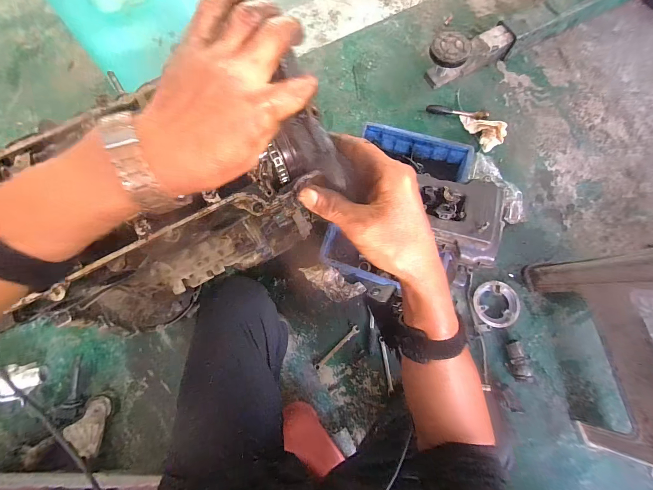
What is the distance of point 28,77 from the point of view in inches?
42.34

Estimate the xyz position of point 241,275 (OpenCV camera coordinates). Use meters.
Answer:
(-0.239, 0.086, 0.849)

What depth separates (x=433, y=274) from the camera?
0.253 meters

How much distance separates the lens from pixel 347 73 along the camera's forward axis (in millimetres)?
1032

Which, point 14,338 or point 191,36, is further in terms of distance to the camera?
point 14,338

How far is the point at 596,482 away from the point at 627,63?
4.023 feet

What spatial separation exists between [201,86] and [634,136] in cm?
128.5

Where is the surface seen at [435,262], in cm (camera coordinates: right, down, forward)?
(9.1, 1.5, 25.3)

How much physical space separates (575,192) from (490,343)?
52.5 centimetres

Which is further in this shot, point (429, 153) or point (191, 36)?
point (429, 153)

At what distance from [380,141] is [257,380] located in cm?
78.9

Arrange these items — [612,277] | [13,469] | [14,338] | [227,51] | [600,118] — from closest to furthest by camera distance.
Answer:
1. [227,51]
2. [612,277]
3. [13,469]
4. [14,338]
5. [600,118]

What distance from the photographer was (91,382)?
78.9 cm

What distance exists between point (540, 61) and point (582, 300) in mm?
798

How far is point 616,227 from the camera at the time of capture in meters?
0.855

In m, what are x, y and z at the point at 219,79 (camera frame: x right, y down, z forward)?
(-0.065, -0.101, 0.183)

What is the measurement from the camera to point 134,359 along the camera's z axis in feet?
2.658

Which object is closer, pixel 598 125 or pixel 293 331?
pixel 293 331

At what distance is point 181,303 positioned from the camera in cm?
81.3

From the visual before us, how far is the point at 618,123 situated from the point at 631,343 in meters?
0.730

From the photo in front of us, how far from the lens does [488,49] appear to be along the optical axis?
0.922 metres

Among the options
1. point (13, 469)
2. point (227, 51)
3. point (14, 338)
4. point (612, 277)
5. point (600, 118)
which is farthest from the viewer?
point (600, 118)

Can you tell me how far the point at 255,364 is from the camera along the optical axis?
821 millimetres
